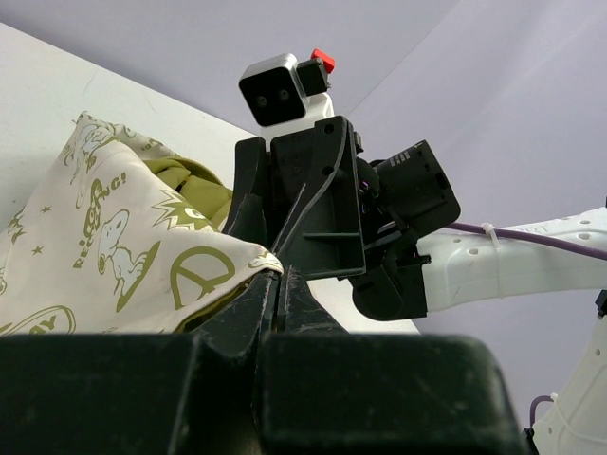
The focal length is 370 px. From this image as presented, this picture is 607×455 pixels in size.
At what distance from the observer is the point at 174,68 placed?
2.114 ft

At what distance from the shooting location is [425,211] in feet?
1.01

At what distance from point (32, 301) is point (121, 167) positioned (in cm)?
9.4

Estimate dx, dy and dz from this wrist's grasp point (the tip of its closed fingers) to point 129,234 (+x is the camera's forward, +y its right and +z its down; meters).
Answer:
(0.040, -0.080, -0.015)

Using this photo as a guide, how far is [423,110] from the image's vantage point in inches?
34.02

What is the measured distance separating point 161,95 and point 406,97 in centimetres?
56.1

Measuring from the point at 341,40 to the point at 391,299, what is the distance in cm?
63.8

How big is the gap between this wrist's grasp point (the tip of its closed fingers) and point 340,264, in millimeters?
73

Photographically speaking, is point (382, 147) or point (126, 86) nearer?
point (126, 86)

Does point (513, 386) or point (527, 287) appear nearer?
point (527, 287)

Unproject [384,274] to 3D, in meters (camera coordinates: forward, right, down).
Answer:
(0.318, 0.075, 0.037)

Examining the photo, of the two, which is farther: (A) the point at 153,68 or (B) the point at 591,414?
(A) the point at 153,68

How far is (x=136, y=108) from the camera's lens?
566 millimetres

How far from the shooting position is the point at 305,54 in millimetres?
758

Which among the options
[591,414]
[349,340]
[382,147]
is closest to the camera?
[349,340]

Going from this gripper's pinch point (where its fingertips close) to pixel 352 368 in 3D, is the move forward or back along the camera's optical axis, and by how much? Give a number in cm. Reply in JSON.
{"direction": "back", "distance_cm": 11.7}

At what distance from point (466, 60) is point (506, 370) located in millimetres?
663

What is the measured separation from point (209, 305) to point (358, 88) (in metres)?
0.89

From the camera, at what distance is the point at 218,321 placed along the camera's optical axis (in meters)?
0.09

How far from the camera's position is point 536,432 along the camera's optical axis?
0.43 m

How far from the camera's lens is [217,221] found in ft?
1.18

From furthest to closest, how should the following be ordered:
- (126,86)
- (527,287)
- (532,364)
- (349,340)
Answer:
(532,364), (126,86), (527,287), (349,340)

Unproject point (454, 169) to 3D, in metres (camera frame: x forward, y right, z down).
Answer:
(0.815, 0.348, -0.136)

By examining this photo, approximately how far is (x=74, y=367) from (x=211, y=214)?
34.5cm

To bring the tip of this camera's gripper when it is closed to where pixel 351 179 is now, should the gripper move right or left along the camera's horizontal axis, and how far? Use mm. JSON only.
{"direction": "right", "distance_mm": 39}

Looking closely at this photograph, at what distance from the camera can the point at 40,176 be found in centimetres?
35.7

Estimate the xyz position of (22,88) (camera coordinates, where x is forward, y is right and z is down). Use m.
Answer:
(0.418, -0.311, -0.162)
